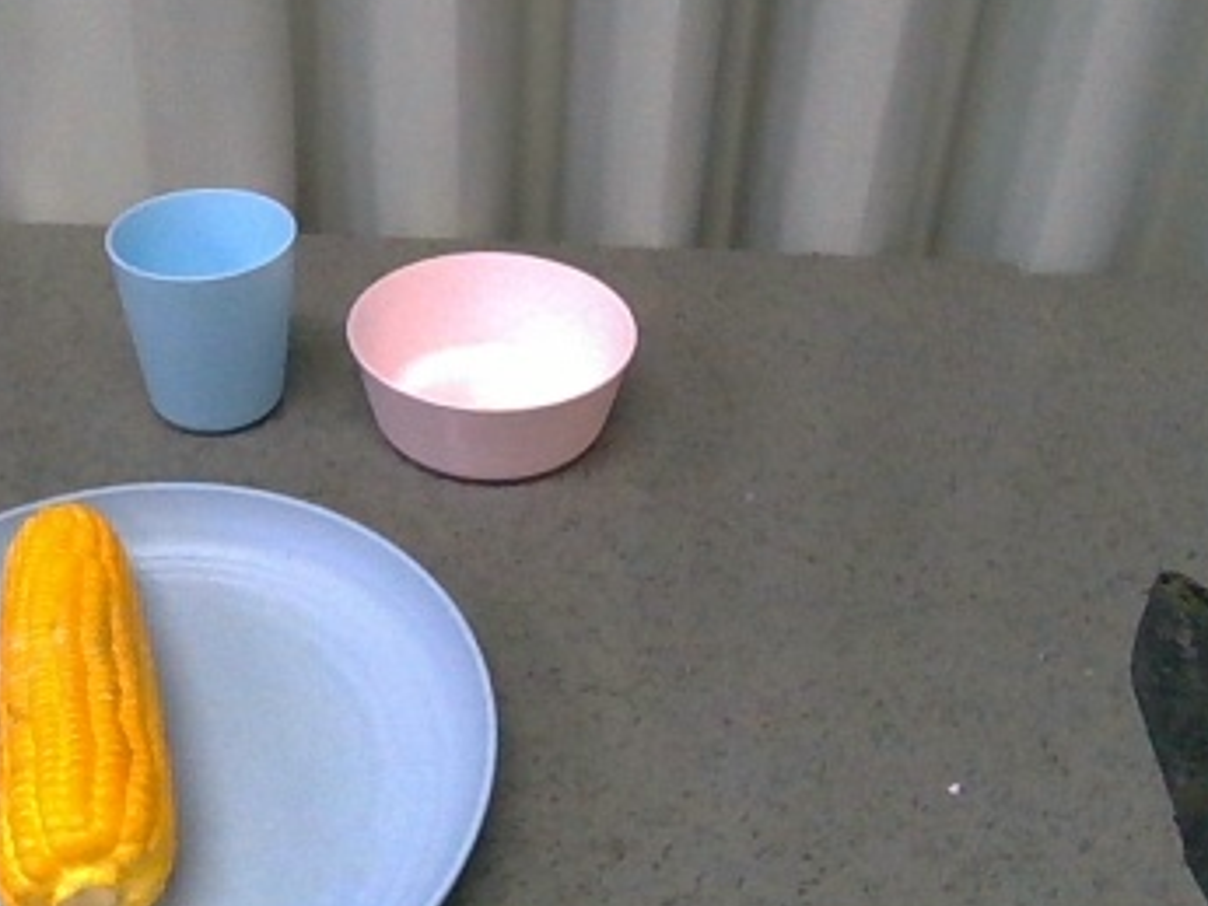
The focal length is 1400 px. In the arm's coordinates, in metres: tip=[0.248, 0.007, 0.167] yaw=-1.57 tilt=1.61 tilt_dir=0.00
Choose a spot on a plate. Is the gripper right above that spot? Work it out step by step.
Plate: at (316, 736)
Spot straight below the gripper: below the image
Error right in the image ≈ -0.047 m
Error up in the image ≈ 0.247 m
Image right, in the arm's axes = (cos(yaw), sin(yaw)) = (cos(-1.57), sin(-1.57)) = (0.001, -1.000)
Image up, in the arm's axes = (-sin(yaw), cos(yaw)) = (1.000, 0.001)
Move = error right × image right + error up × image up = -0.047 × (0.001, -1.000) + 0.247 × (1.000, 0.001) = (0.247, 0.047) m
New position = tip + move = (0.248, 0.007) + (0.247, 0.047) = (0.495, 0.054) m
Length of the move = √(0.247² + 0.047²) = 0.251 m
Lined up (within 0.02 m)? 0.251 ≥ 0.02, so no
